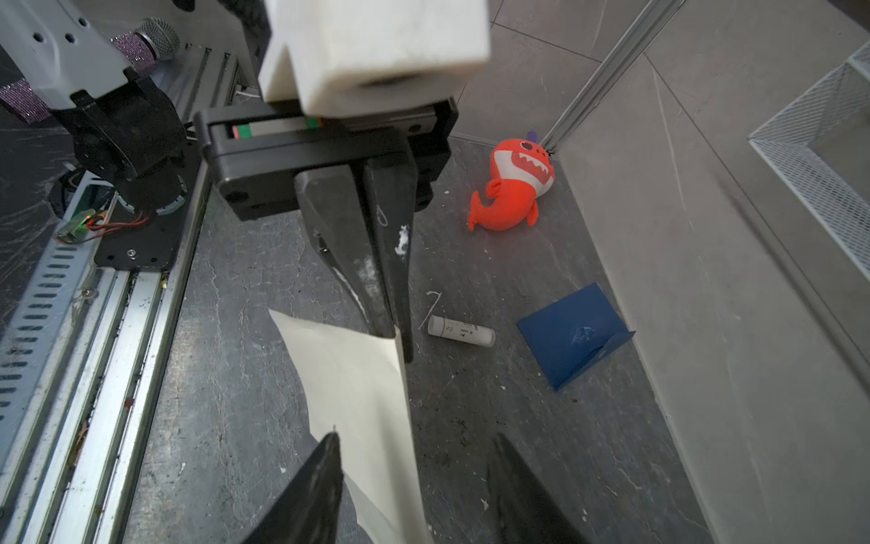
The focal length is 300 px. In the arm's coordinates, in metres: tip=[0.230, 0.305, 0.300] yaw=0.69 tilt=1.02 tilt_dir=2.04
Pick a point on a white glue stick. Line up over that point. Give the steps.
White glue stick: at (451, 329)
Going straight down, the gripper lands at: (321, 456)
Gap right in the picture ≈ 0.151 m
Gap up in the picture ≈ 0.142 m
Picture right, in the arm's axes = (cos(yaw), sin(yaw)) = (cos(0.69), sin(0.69)) = (0.771, 0.637)
Picture up, in the arm's axes = (-sin(yaw), cos(yaw)) = (-0.637, 0.771)
Move = gap right × picture right + gap up × picture up = 0.151 × (0.771, 0.637) + 0.142 × (-0.637, 0.771) = (0.026, 0.206) m
New position = tip + move = (0.230, 0.305) + (0.026, 0.206) = (0.256, 0.511) m
Length of the move = √(0.026² + 0.206²) = 0.208 m
Lined up before moving (within 0.02 m)? 0.208 ≥ 0.02, so no
